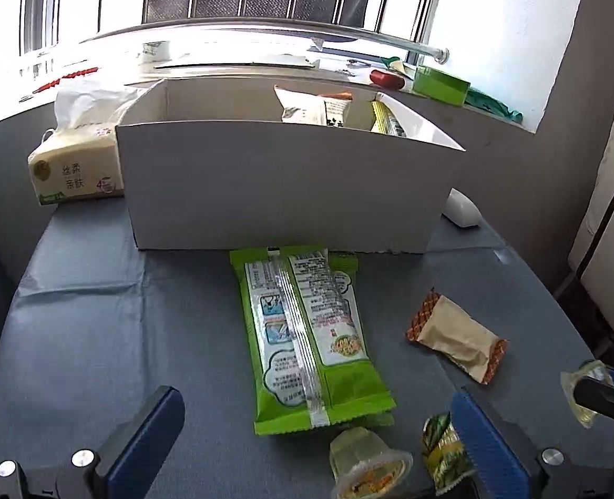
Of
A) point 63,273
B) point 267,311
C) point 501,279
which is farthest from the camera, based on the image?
point 501,279

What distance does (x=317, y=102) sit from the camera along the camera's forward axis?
0.938ft

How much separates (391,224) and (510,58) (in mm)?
708

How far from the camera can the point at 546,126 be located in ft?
1.836

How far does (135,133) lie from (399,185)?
0.214 metres

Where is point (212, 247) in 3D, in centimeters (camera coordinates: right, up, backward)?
(-8.4, 0.3, -28.0)

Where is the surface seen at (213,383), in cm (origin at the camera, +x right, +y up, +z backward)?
(-6.0, -8.2, -18.5)

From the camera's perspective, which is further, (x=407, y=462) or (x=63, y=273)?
(x=63, y=273)

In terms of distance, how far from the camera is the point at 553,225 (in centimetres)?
77.3

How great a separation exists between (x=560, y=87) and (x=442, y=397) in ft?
2.431

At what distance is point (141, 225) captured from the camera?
25.6 centimetres

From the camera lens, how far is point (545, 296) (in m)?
0.303

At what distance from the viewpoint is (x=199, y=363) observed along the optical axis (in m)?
0.194

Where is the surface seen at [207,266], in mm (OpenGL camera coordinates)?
(-83, -13, -264)

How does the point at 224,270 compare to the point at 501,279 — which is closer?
the point at 224,270

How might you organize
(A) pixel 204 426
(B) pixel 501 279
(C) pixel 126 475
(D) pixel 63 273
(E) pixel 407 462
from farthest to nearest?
(B) pixel 501 279 → (D) pixel 63 273 → (A) pixel 204 426 → (E) pixel 407 462 → (C) pixel 126 475

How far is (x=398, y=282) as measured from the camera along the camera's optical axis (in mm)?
282

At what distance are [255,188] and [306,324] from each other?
4.57 inches

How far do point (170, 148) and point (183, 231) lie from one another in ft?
0.251

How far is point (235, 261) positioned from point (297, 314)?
0.075 m

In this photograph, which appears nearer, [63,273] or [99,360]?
[99,360]

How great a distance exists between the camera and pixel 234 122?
8.40 inches

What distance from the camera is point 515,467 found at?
0.176 ft
